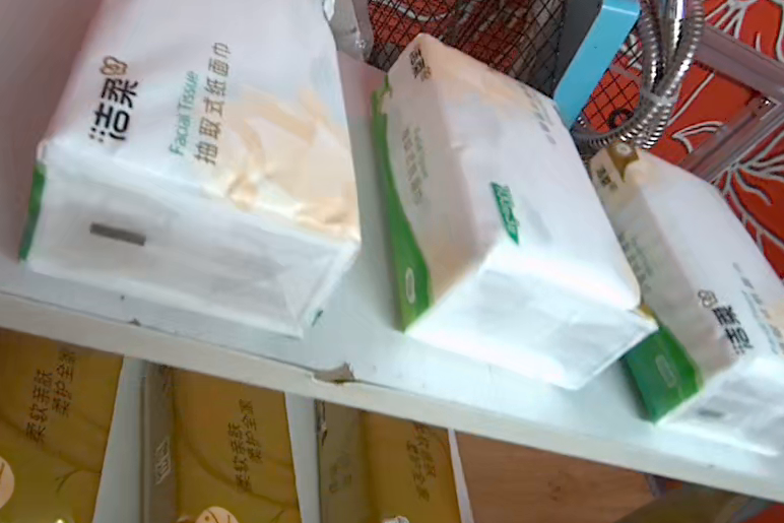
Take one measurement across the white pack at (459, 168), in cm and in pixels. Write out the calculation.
Physical size ≈ 15.1 cm
Edges: (406, 49), (555, 384)
Apparent size = √((555 - 406)² + (384 - 49)²) = 367 px
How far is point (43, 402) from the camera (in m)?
0.380
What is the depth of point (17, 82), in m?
0.235
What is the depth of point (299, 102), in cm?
20.8
